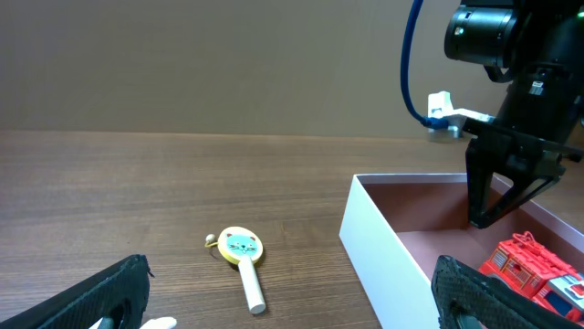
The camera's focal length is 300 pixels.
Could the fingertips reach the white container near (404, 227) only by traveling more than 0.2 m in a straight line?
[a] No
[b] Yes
[b] Yes

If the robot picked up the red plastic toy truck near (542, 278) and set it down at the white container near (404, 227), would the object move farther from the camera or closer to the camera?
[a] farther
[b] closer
[a] farther

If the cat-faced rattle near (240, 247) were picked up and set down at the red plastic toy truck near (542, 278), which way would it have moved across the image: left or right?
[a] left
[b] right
[b] right

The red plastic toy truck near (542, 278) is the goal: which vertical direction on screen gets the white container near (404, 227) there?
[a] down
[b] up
[a] down

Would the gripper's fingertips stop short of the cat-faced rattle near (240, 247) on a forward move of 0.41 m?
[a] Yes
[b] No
[b] No

